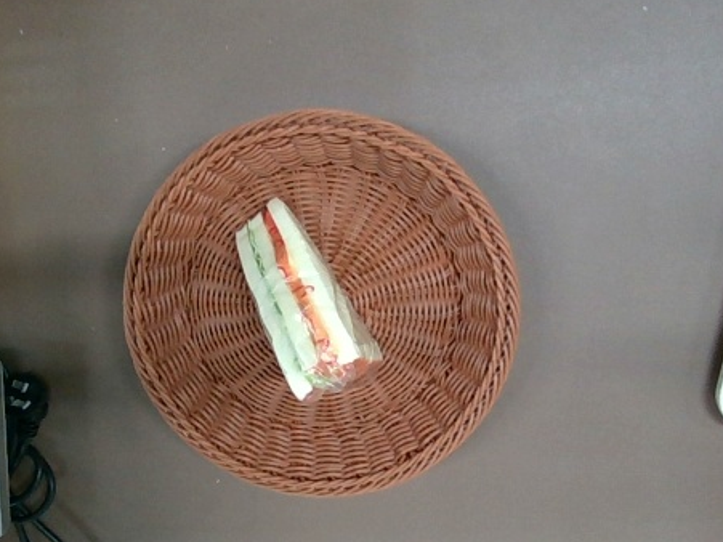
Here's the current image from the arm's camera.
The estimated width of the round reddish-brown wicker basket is 11.4 inches.
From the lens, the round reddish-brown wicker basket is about 17.1 inches away.
